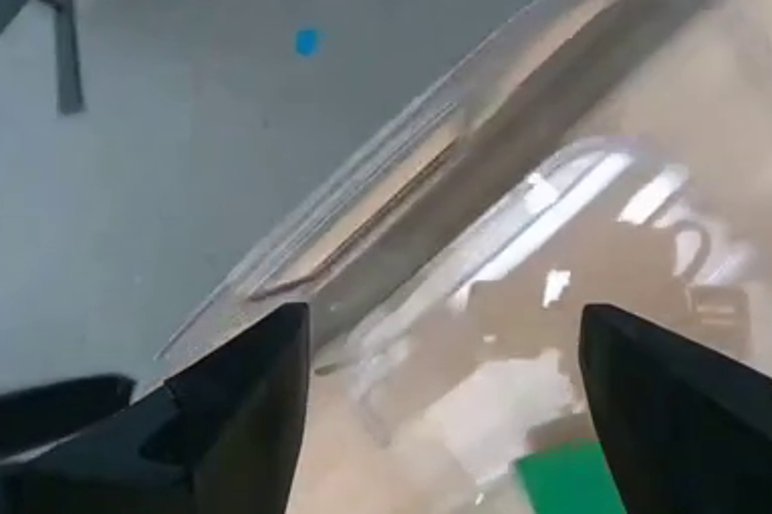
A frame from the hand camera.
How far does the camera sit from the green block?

205 mm

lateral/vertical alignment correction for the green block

Right: 47 mm, then down: 87 mm

